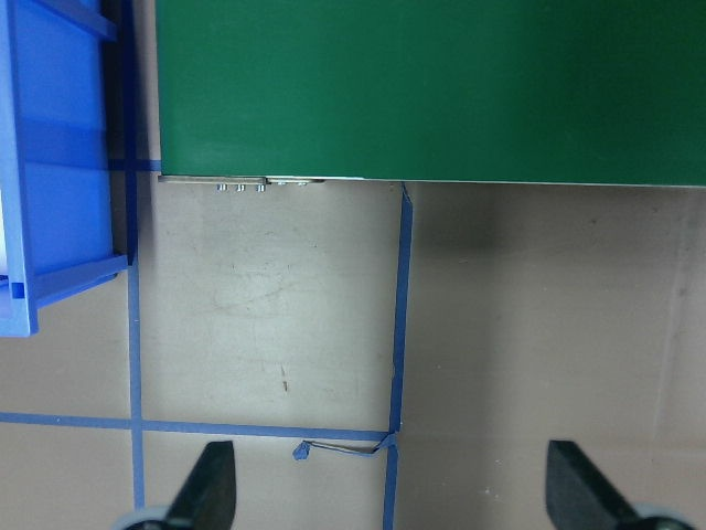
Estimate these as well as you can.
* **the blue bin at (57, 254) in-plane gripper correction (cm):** left by 23, up by 4
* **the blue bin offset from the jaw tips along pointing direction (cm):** 21
